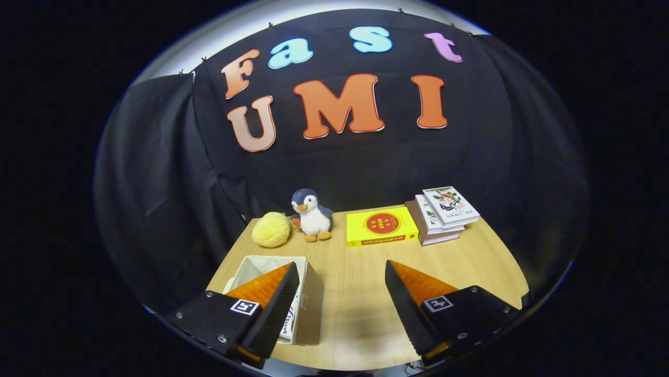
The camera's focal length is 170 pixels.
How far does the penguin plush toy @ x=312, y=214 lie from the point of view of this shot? Its depth is about 0.635 m.
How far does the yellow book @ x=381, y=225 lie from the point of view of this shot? Its depth is about 0.629 m.
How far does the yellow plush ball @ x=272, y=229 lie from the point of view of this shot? Its depth is about 0.615 m.
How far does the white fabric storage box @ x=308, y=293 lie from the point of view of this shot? Its depth is about 0.318 m.
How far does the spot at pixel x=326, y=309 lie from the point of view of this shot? Its depth is about 0.368 m.
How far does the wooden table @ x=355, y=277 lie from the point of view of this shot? Its depth is about 0.468 m.
